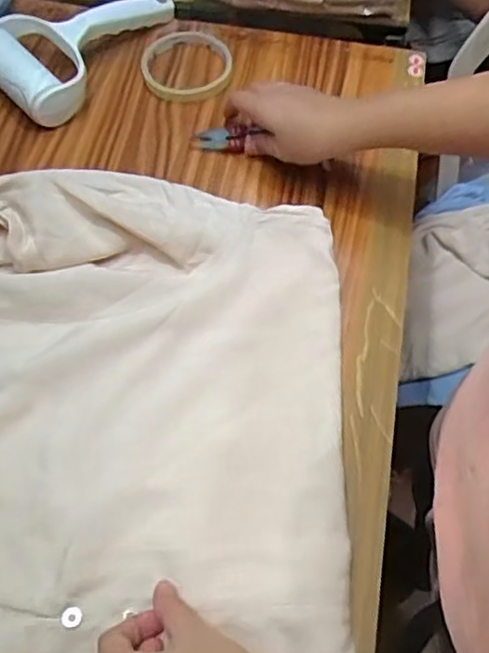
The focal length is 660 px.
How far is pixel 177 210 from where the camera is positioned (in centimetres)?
53.5

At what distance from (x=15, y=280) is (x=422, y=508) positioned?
37.66 inches

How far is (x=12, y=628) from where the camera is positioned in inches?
16.47

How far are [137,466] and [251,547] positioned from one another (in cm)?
9.3

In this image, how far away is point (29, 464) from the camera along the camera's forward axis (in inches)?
18.30

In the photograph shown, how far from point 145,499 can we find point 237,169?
0.297m

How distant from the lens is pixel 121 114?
62.2 centimetres

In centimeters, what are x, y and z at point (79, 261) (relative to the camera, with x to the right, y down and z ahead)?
(-12.8, -5.1, 53.2)

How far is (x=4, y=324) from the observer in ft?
1.697

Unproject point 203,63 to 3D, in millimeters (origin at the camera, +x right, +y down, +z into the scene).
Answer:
(-41, -265, 664)

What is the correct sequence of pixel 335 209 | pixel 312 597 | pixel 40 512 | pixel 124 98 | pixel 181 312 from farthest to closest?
pixel 124 98, pixel 335 209, pixel 181 312, pixel 40 512, pixel 312 597

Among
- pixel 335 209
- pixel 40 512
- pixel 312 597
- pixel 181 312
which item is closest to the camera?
pixel 312 597

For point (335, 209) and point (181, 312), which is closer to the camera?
point (181, 312)

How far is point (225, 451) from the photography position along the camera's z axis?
0.463m

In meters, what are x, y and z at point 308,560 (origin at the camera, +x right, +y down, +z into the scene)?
(0.041, 0.147, 0.425)

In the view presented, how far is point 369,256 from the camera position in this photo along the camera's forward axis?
54.3cm

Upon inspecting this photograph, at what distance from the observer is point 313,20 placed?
0.655 m

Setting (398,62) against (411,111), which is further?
(398,62)

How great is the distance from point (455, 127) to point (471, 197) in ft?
2.190

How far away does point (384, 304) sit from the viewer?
1.709ft

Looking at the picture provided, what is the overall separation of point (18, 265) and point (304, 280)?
0.719ft

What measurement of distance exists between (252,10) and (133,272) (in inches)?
12.60

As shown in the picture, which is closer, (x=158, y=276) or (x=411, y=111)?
(x=411, y=111)
